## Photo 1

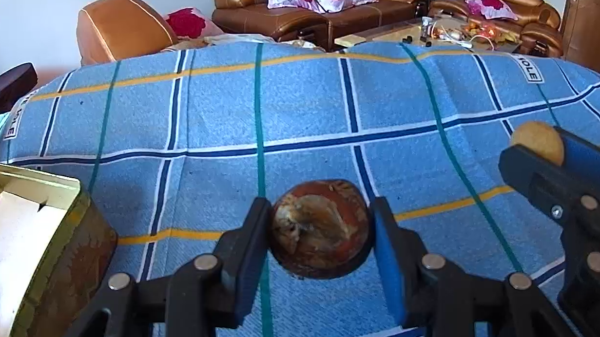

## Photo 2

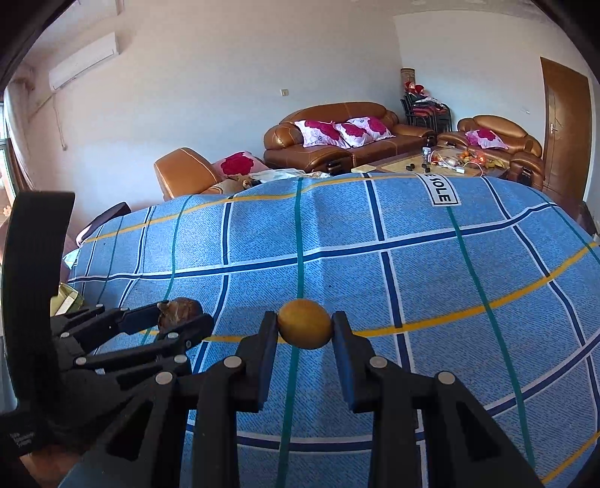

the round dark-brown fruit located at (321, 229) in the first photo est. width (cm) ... 4
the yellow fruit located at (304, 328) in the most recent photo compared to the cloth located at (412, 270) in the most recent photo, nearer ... yellow fruit
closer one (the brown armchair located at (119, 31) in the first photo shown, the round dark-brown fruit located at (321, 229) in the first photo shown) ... round dark-brown fruit
